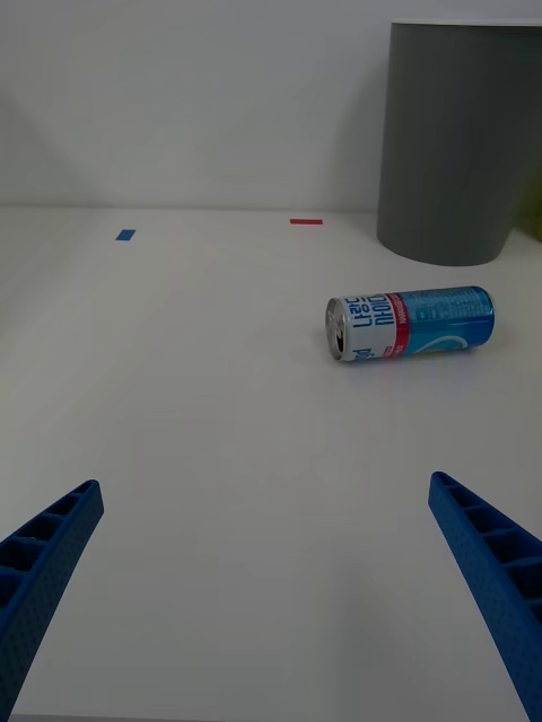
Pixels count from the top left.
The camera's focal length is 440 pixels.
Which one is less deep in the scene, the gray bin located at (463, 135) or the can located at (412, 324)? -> The can
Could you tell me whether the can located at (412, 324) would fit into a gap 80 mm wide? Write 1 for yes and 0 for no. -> 1
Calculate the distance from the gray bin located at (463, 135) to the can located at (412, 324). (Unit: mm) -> Roughly 218 mm
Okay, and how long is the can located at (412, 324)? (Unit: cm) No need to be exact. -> Roughly 14 cm
